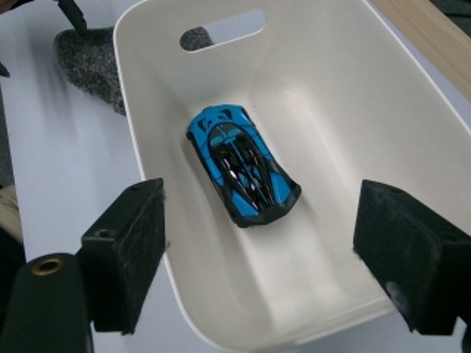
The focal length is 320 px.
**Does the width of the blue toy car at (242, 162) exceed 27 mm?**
Yes.

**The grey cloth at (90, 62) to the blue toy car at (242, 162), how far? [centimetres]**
Approx. 20.6 cm.

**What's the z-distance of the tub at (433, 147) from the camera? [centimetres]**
Approx. 21.3 cm.

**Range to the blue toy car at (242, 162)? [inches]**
Approx. 11.9 in.

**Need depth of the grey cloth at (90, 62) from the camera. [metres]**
Approx. 0.351 m.

